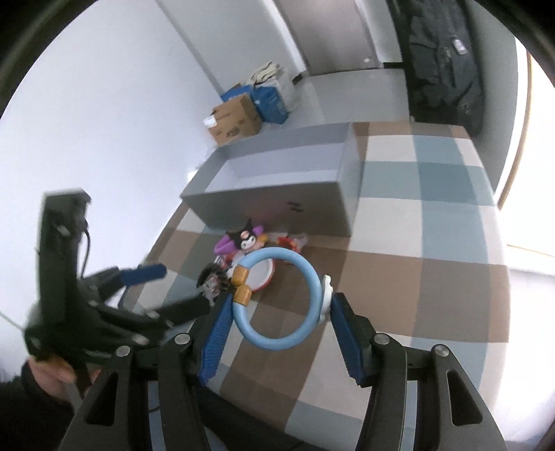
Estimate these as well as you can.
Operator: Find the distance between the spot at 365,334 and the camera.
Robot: about 0.077 metres
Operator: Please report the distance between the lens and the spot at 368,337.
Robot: about 0.075 metres
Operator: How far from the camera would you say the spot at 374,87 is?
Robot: about 1.301 metres
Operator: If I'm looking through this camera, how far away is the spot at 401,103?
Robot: about 1.039 metres
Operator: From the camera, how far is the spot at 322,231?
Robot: about 0.191 metres
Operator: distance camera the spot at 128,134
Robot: about 0.740 metres
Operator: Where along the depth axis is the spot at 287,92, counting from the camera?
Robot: about 1.310 metres
